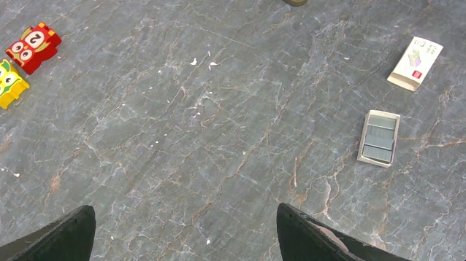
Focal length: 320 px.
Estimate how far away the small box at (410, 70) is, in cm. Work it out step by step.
True span ≈ 5.6 cm
Endpoints: (401, 86), (429, 41)
Apparent span = √((429 - 401)² + (86 - 41)²) = 53 px
Depth = focal length · true span / apparent span = 320 · 5.6 / 53 = 33.8 cm
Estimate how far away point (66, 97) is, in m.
0.422
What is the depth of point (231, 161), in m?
0.353
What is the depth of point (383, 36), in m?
0.371
